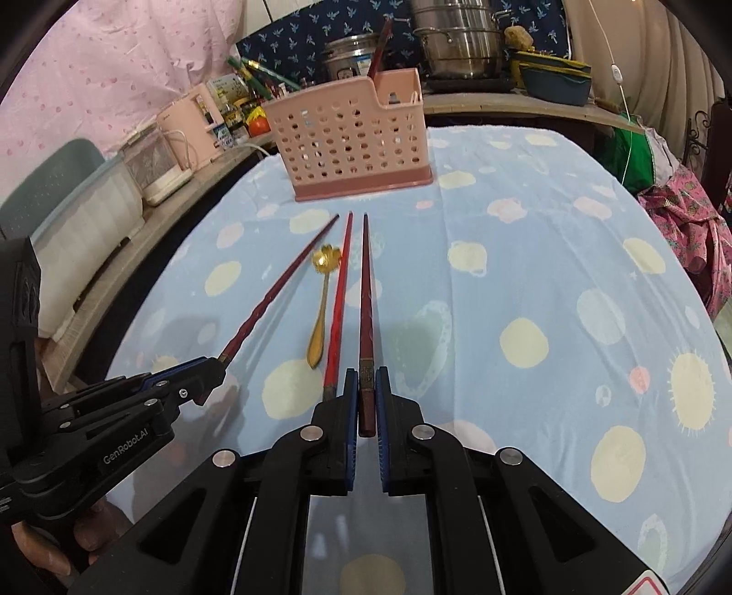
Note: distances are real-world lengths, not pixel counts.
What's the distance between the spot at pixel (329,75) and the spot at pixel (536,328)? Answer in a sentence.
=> The estimated distance from the spot at pixel (536,328) to the spot at pixel (329,75) is 104.5 cm.
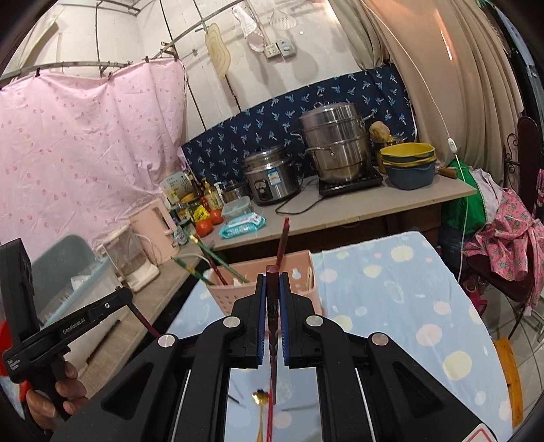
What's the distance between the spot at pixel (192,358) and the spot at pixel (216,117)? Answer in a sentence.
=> The estimated distance from the spot at pixel (216,117) to the spot at pixel (192,358) is 146.3 cm.
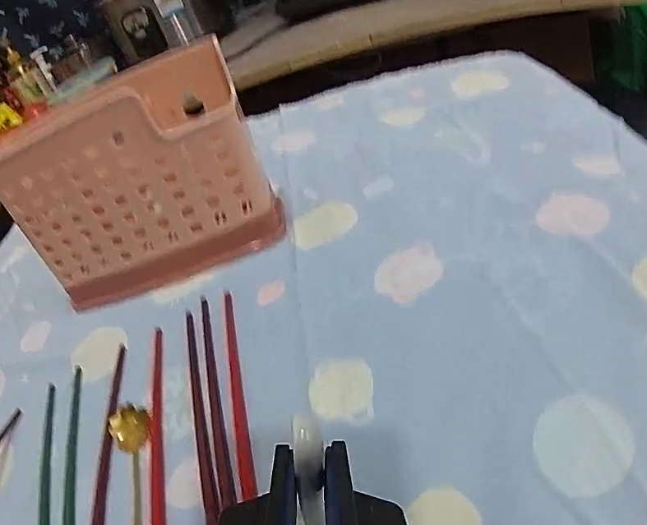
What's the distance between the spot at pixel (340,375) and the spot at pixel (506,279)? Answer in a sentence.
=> The estimated distance from the spot at pixel (506,279) to the spot at pixel (340,375) is 10.5 cm.
